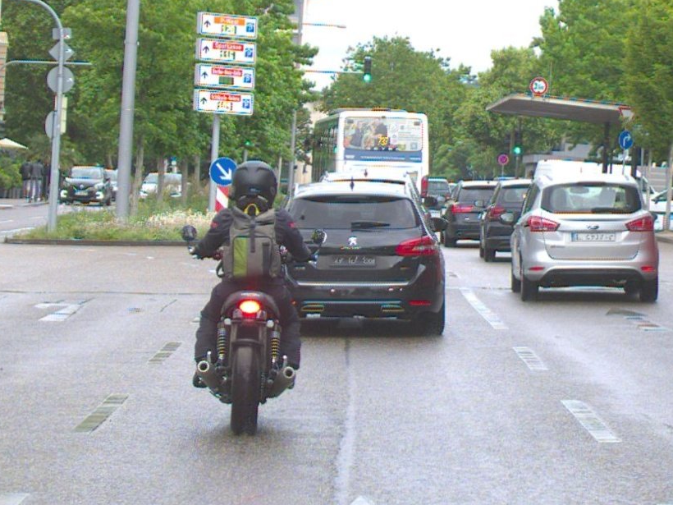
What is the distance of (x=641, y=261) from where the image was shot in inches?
1331

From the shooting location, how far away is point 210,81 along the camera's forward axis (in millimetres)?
65021

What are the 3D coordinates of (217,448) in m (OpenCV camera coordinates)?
(-0.67, 1.10, 15.84)

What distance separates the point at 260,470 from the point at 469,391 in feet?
17.7

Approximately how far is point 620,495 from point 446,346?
38.5 ft

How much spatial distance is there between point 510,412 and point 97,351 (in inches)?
255

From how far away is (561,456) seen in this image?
1547 centimetres

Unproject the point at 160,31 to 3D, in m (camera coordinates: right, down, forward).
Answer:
(-3.91, -4.87, 62.50)

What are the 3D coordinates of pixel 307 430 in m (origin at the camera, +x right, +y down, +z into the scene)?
(-0.18, 1.07, 17.03)

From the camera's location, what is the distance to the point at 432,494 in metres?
13.7

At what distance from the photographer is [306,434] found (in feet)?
54.7

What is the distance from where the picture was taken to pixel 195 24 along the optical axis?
2545 inches

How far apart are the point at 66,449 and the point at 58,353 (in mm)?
8218

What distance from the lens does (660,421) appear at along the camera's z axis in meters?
17.8

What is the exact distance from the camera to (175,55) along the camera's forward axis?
64.5 m

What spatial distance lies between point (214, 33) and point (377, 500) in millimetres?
52020

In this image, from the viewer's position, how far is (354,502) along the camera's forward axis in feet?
44.1
